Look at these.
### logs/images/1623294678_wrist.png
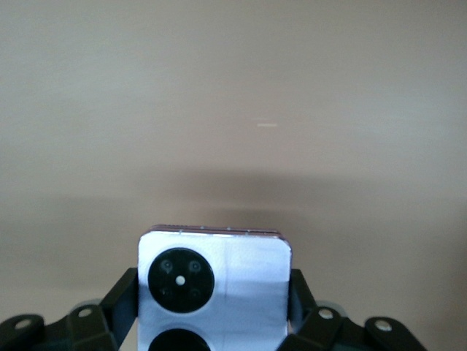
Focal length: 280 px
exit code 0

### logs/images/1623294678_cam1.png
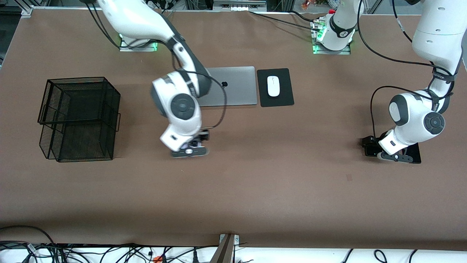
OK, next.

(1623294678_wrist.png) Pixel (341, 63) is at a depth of 11.2in.
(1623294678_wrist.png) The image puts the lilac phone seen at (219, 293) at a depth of 5.3in.
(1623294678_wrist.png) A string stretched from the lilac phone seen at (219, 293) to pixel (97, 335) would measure 2.2in.
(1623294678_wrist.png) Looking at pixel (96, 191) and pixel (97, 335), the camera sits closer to pixel (97, 335).
